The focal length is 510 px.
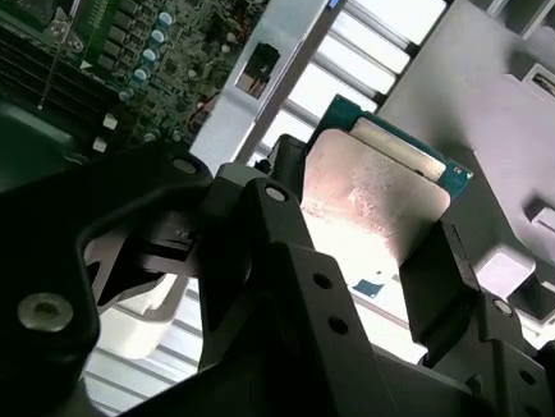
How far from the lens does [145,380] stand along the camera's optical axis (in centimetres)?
52.6

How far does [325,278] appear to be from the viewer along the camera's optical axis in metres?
0.09

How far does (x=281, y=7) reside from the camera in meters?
0.18

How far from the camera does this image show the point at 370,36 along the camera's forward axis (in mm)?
340

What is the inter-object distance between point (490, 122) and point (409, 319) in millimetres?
256

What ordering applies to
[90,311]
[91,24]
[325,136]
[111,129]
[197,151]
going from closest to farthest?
1. [90,311]
2. [325,136]
3. [197,151]
4. [91,24]
5. [111,129]

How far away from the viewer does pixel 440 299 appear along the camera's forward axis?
129mm

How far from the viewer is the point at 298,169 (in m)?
0.14

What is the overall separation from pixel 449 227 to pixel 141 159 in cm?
8.9

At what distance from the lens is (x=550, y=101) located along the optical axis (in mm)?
338

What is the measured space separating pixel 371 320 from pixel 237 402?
0.40 metres

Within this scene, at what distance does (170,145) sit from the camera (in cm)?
11.8

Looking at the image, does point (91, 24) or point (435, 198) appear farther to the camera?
point (91, 24)

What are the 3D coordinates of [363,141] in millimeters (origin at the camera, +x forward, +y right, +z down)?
(139, 24, -18)

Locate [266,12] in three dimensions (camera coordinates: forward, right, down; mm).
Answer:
(178, -3, -67)

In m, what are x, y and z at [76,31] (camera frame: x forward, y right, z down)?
(0.343, -0.129, -0.114)

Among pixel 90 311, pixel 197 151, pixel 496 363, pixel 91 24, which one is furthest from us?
pixel 91 24

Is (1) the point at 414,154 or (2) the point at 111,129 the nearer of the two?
(1) the point at 414,154

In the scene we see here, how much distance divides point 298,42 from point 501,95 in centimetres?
21.8

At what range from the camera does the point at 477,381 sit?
9.3 cm

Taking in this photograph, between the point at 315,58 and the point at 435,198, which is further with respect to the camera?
the point at 315,58

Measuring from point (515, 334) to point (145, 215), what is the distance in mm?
85

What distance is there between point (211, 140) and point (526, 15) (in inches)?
8.22
